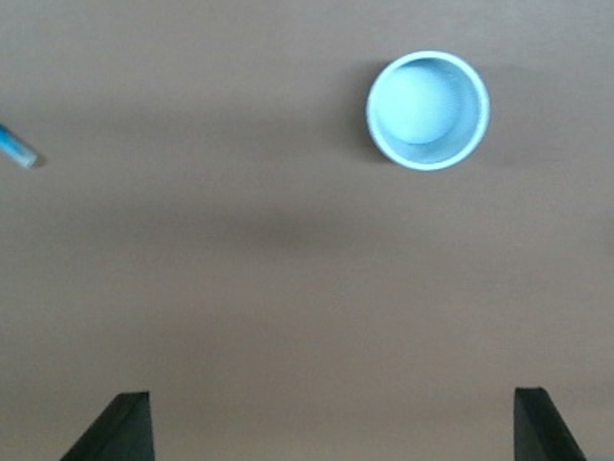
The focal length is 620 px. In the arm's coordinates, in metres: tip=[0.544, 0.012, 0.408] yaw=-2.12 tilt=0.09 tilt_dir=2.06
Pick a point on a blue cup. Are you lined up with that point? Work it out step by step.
Blue cup: at (428, 104)
Going straight down, the gripper lands at: (377, 157)
Error right in the picture ≈ 0.047 m
Error up in the picture ≈ 0.048 m
Picture right, in the arm's axes = (cos(yaw), sin(yaw)) = (cos(-2.12), sin(-2.12)) = (-0.522, -0.853)
Picture up, in the arm's axes = (-sin(yaw), cos(yaw)) = (0.853, -0.522)
Move = error right × picture right + error up × picture up = 0.047 × (-0.522, -0.853) + 0.048 × (0.853, -0.522) = (0.016, -0.065) m
New position = tip + move = (0.544, 0.012) + (0.016, -0.065) = (0.560, -0.053) m
Length of the move = √(0.016² + (-0.065)²) = 0.067 m
Lined up (within 0.02 m)? 0.067 ≥ 0.02, so no
